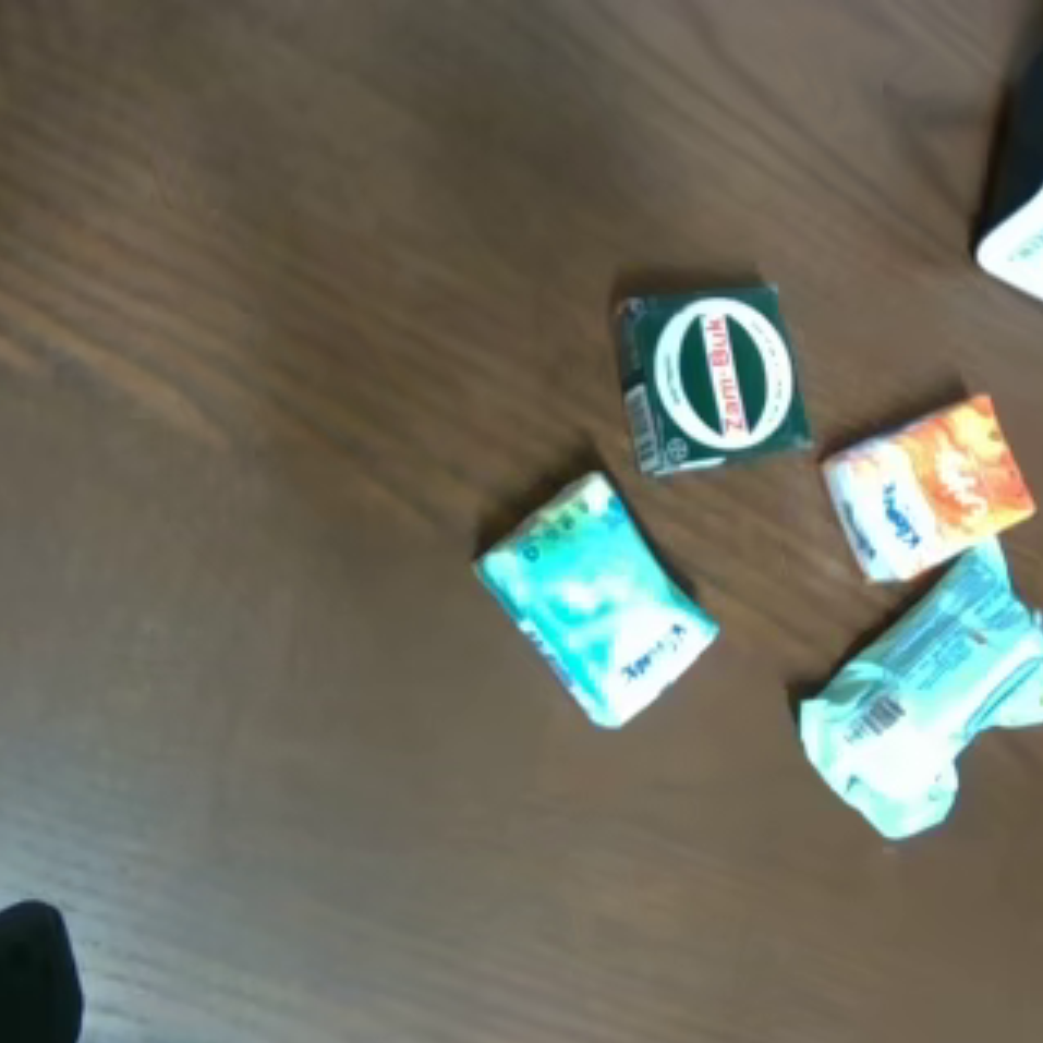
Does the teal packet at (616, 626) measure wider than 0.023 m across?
Yes
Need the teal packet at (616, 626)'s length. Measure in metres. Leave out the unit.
0.074
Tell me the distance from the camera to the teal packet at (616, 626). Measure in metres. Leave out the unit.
0.360
